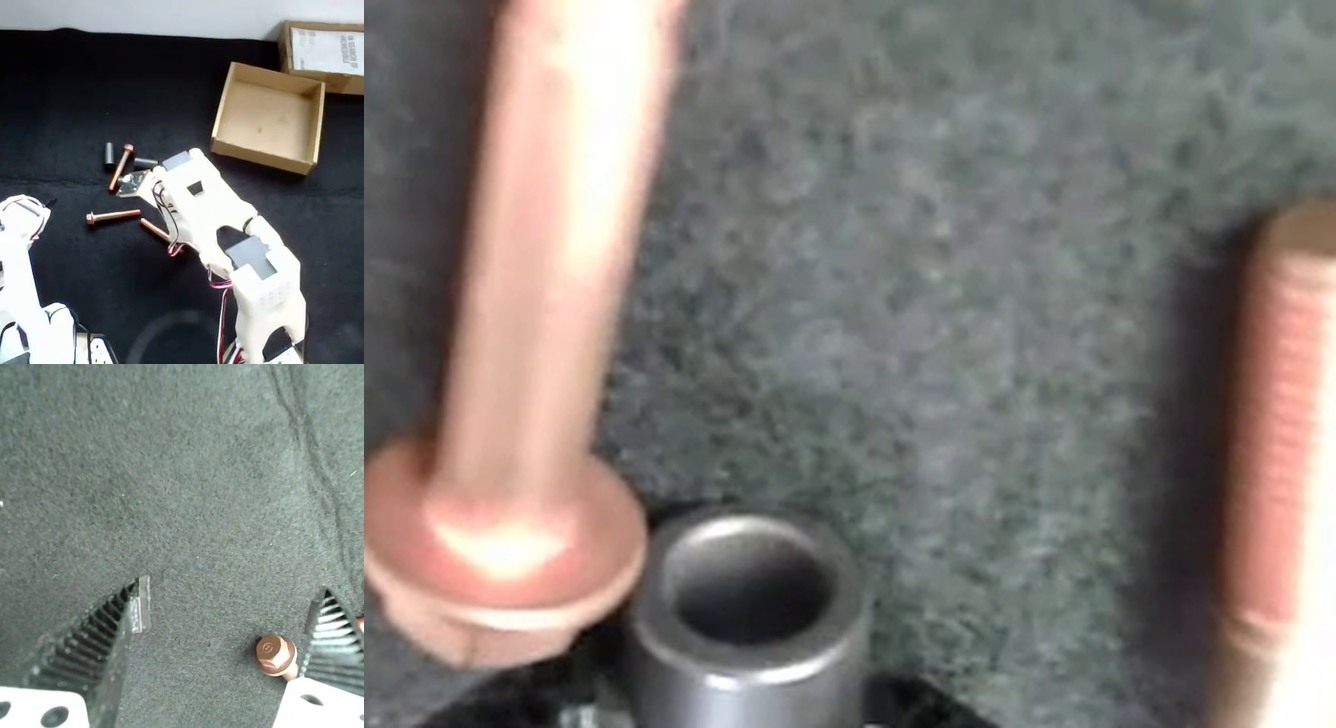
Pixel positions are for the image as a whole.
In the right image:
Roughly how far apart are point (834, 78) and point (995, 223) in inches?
0.59

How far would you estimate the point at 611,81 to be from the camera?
8.9 centimetres

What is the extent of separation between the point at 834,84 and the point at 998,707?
62mm

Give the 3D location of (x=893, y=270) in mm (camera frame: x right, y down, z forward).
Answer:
(3, -7, 103)

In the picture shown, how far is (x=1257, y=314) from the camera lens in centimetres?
9.9

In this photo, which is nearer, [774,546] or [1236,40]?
[1236,40]

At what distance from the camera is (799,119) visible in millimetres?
97

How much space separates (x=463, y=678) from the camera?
13.3 centimetres

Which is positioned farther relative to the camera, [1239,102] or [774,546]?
[774,546]

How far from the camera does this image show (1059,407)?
0.109 m

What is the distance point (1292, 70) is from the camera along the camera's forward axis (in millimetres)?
92

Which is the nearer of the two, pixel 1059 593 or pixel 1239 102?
pixel 1239 102

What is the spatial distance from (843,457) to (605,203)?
0.101 ft

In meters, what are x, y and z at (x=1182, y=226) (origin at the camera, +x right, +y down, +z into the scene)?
(0.022, -0.009, 0.099)

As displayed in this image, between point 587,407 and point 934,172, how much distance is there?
30 mm

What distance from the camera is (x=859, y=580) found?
11.4 cm

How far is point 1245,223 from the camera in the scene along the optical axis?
3.88 inches
